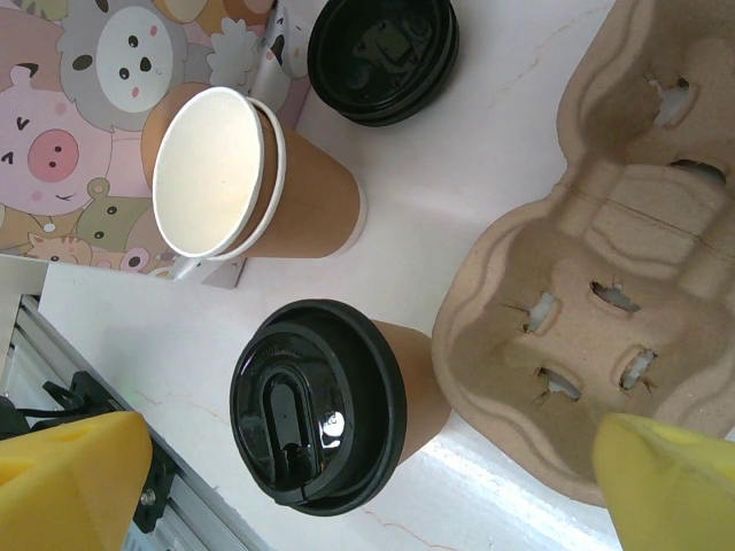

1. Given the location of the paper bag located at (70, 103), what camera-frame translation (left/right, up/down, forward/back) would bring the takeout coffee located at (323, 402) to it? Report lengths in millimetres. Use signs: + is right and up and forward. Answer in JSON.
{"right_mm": -127, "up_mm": 131, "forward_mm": 46}
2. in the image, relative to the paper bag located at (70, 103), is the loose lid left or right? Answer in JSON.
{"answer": "right"}
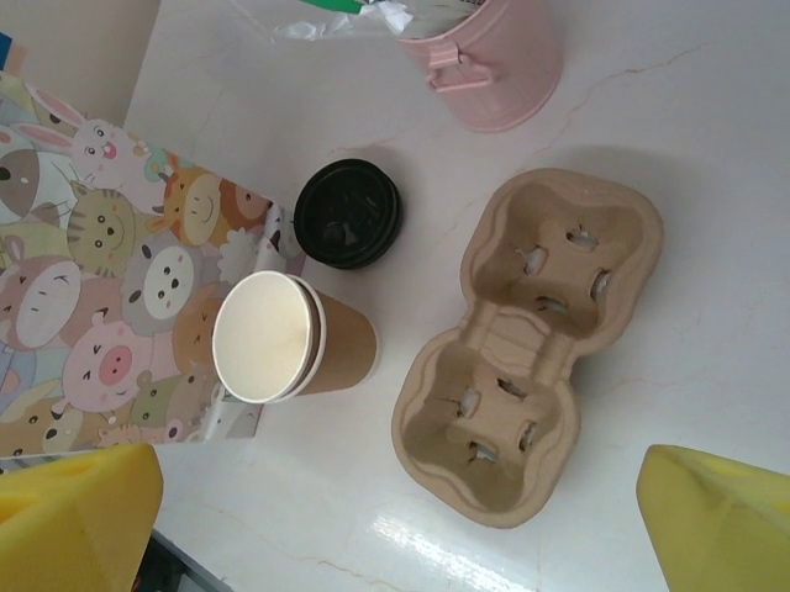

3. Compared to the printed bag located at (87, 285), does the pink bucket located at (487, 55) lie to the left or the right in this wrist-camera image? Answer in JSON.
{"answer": "right"}
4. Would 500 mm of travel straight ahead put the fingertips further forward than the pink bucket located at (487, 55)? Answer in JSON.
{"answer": true}
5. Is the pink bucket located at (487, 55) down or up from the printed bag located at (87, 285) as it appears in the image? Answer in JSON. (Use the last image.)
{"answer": "up"}
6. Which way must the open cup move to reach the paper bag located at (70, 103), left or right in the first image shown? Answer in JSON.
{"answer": "left"}
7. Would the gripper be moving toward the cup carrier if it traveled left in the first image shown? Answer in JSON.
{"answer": false}
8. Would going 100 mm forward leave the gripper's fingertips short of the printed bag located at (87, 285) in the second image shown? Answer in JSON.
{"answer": true}
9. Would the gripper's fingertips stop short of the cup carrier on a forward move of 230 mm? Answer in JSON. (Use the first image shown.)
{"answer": false}
